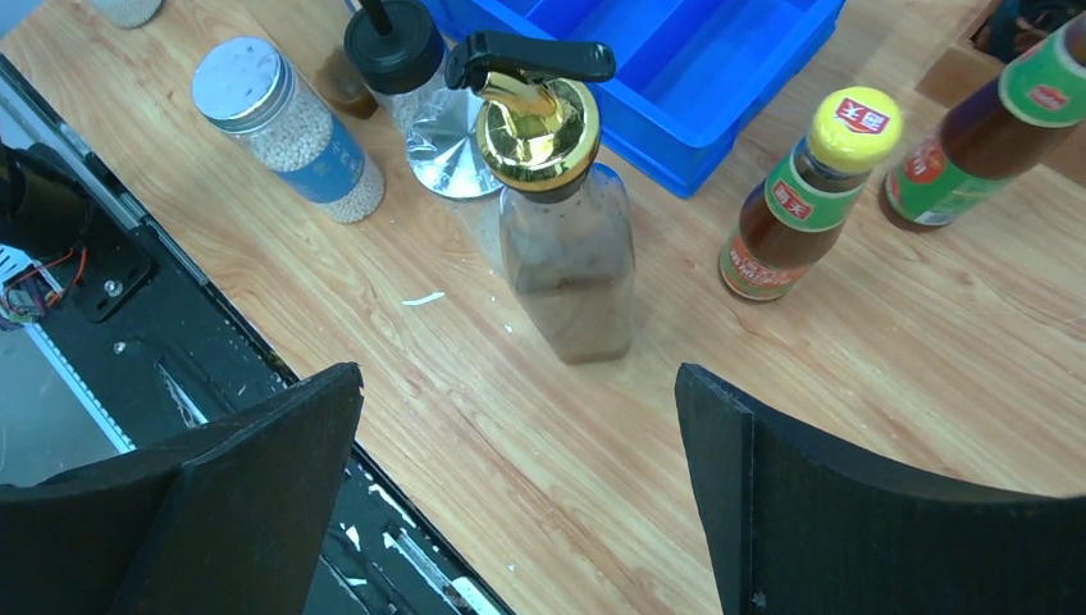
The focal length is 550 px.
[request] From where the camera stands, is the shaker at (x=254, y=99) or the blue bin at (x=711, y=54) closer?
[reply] The shaker
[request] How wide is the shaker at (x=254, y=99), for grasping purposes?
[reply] Approximately 2.2 in
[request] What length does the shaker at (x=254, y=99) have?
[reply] Approximately 6.0 in
